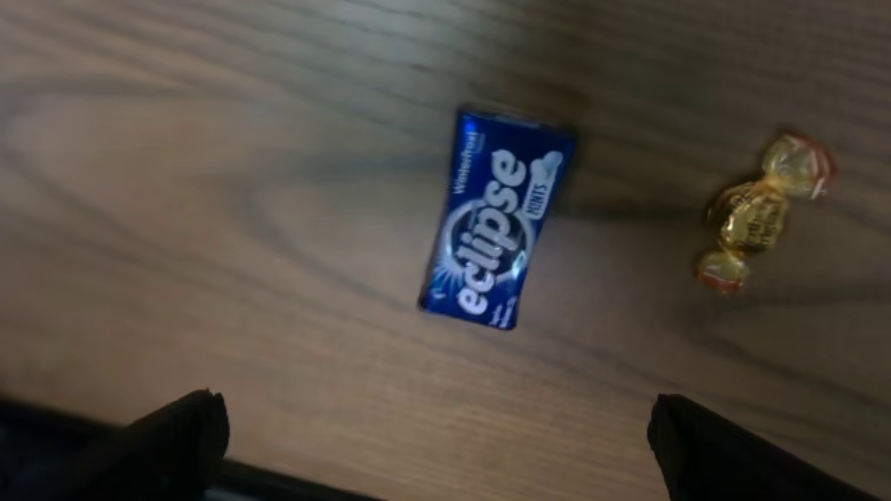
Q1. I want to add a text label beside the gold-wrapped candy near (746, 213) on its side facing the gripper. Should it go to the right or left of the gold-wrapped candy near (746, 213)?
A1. left

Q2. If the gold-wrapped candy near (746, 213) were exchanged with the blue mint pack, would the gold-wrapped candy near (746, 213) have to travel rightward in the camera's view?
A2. no

